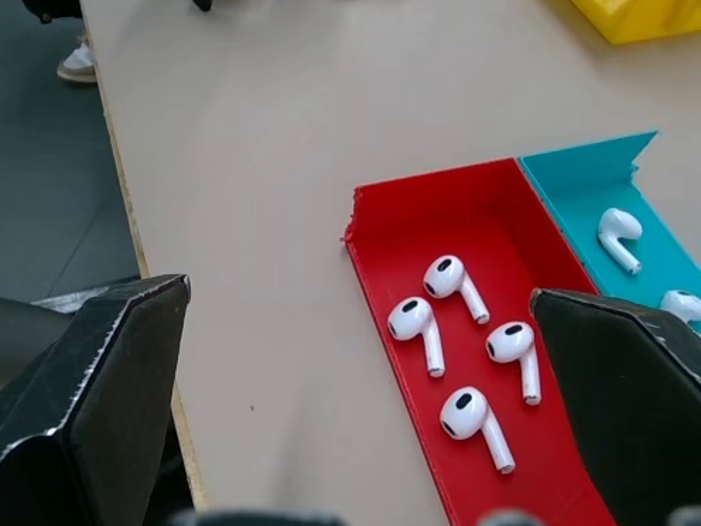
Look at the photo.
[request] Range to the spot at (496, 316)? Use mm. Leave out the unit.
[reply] 223
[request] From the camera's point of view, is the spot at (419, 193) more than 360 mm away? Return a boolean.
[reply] false
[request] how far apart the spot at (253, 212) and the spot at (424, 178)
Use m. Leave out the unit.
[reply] 0.077
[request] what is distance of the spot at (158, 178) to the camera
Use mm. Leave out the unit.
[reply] 254
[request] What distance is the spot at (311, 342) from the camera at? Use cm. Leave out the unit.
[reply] 21.4
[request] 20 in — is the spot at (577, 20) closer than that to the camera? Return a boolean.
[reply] true
